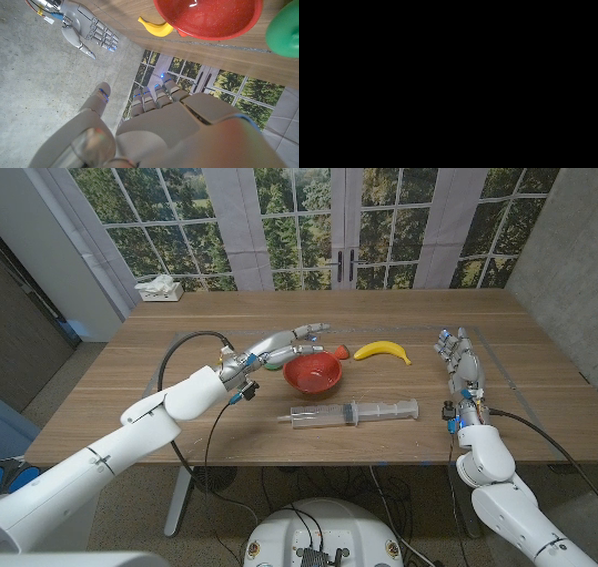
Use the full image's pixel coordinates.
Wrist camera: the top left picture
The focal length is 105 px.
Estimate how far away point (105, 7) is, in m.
0.50
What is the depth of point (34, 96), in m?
0.68
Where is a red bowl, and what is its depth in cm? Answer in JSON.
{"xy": [207, 19], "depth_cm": 21.5}
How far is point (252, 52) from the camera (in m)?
0.30
